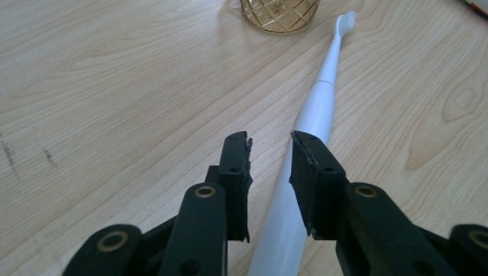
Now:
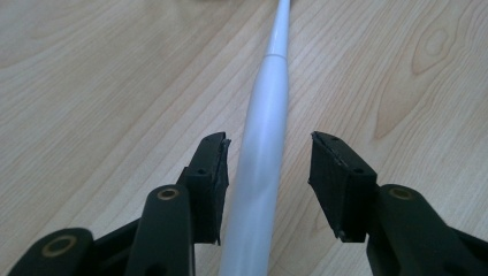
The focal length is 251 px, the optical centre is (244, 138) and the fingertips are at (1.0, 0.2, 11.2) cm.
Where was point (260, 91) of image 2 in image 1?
[309, 107]
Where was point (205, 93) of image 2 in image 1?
[258, 104]
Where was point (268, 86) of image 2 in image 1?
[317, 105]
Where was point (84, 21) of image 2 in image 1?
[167, 33]
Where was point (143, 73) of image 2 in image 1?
[207, 79]
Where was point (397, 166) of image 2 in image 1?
[427, 197]
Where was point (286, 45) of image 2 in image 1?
[335, 76]
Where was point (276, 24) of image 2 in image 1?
[328, 59]
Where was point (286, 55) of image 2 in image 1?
[334, 84]
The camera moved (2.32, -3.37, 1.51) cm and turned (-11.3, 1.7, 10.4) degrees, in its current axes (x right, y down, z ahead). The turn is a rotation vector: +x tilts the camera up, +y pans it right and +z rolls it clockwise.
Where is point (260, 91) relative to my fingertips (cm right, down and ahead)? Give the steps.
Same point in image 1: (309, 107)
Lens distortion: small
With the camera's turn undone = (309, 107) rotated by (11.3, -1.7, -10.4) degrees = (293, 44)
Disparity in y = 44 - 91 = -47 px
Pixels from centre = 44 - 138 = -94 px
Depth = (focal length · move down - pixels from centre · move ahead) / disparity = (251 · (-3.37) - (-94) · 1.51) / (-47) = (-845.87 - (-141.94)) / (-47) = -703.93 / (-47) = 15.0 cm
Right of the camera = (x - centre x) · depth / focal length = (260 - 244) · 15.0 / 251 = 1.0 cm
Down from the camera = (y - centre y) · depth / focal length = (91 - 138) · 15.0 / 251 = -2.8 cm
Offset = (right, down, depth) - fingertips = (1.0, -2.8, 15.0) - (1.0, 0.2, 11.2) = (0.0, -3.0, 3.8) cm
Between the fingers? no
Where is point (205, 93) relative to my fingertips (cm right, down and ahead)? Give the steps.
Same point in image 1: (258, 104)
Lens distortion: small
With the camera's turn undone = (258, 104) rotated by (11.3, -1.7, -10.4) degrees = (240, 50)
Disparity in y = 50 - 93 = -43 px
Pixels from centre = 50 - 138 = -88 px
Depth = (focal length · move down - pixels from centre · move ahead) / disparity = (251 · (-3.37) - (-88) · 1.51) / (-43) = (-845.87 - (-132.88)) / (-43) = -712.99 / (-43) = 16.6 cm
Right of the camera = (x - centre x) · depth / focal length = (205 - 244) · 16.6 / 251 = -2.6 cm
Down from the camera = (y - centre y) · depth / focal length = (93 - 138) · 16.6 / 251 = -3.0 cm
Offset = (right, down, depth) - fingertips = (-2.6, -3.0, 16.6) - (1.0, 0.2, 11.2) = (-3.6, -3.2, 5.4) cm
Between the fingers? no
